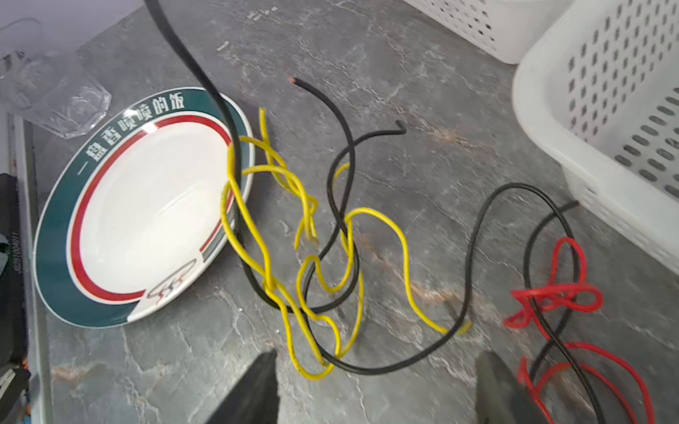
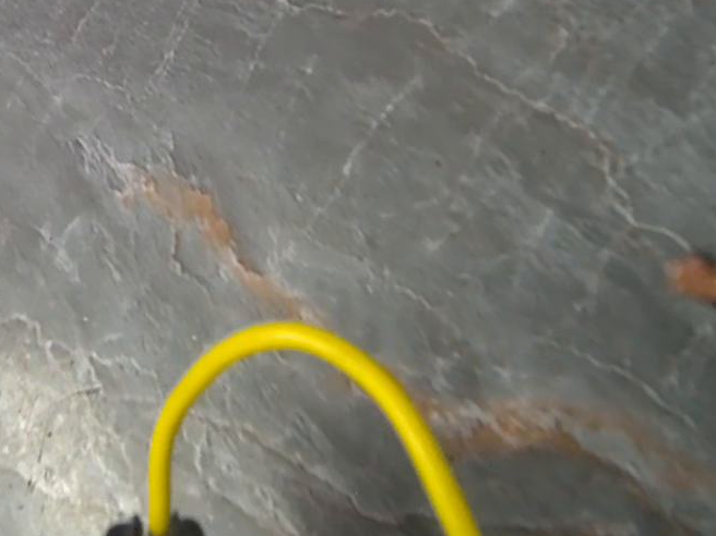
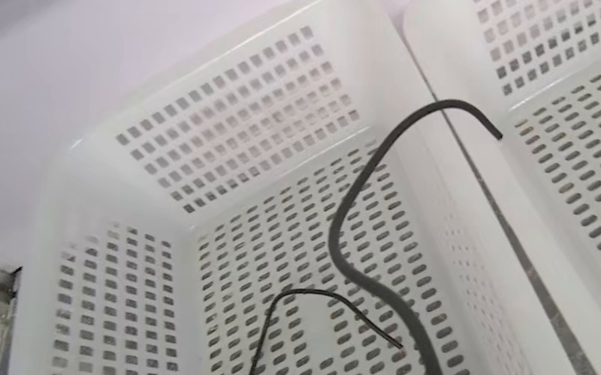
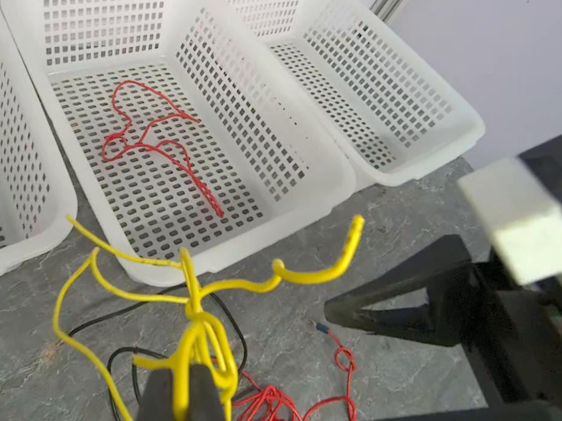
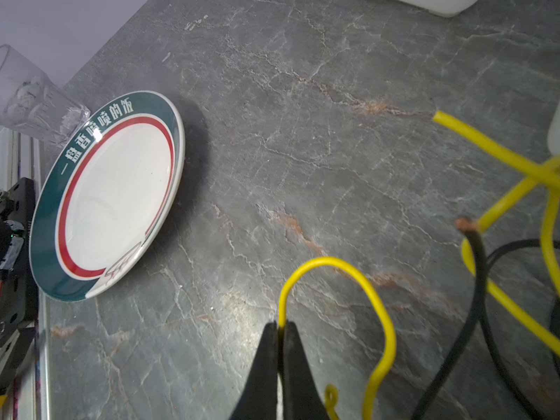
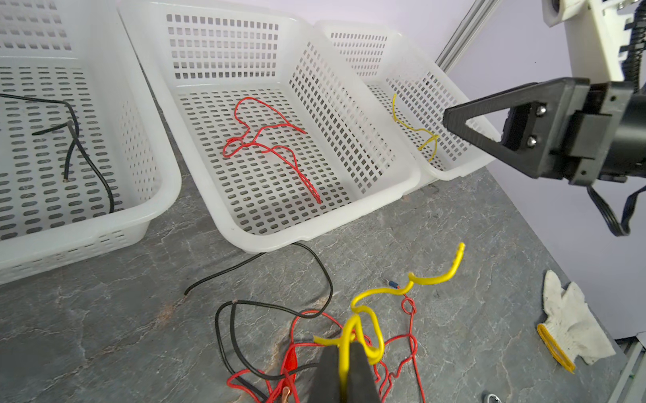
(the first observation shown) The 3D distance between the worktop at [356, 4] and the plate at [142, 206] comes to 27.2 cm.
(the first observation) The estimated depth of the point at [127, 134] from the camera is 38.5 cm.
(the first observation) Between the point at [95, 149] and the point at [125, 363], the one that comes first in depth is the point at [125, 363].
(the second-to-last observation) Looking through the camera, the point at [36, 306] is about 24.4 cm away.
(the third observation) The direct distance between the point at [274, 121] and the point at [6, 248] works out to 31.8 cm.
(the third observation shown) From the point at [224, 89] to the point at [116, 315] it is 16.4 cm.
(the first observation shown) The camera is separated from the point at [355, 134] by 31.7 cm.
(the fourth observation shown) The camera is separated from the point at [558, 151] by 16.6 cm.
